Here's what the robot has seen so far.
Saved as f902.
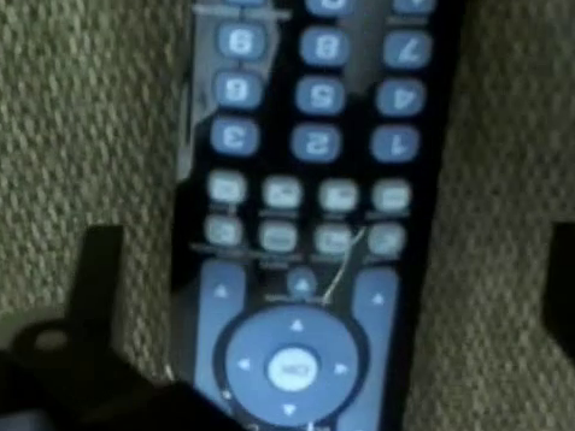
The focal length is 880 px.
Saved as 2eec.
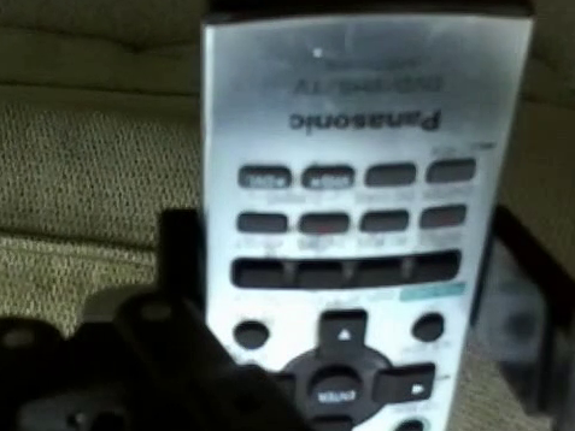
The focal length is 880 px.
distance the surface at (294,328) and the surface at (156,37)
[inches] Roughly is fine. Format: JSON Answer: {"value_in": 26}
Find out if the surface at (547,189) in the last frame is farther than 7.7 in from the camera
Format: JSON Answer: {"value": true}
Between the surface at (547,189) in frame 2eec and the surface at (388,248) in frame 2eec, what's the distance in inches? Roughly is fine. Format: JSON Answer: {"value_in": 9}
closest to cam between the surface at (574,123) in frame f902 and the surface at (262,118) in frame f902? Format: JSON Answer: {"value": "surface at (262,118) in frame f902"}
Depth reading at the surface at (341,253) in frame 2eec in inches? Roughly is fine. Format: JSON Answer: {"value_in": 6}
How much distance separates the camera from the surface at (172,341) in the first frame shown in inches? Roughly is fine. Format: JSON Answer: {"value_in": 7}
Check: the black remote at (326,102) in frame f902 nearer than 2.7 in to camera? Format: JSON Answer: {"value": false}
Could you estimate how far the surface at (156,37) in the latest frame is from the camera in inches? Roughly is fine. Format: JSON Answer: {"value_in": 31}
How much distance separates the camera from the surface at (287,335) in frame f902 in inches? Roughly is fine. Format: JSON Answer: {"value_in": 7}
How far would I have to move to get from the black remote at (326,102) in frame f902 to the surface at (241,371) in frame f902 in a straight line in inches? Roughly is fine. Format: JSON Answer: {"value_in": 2}
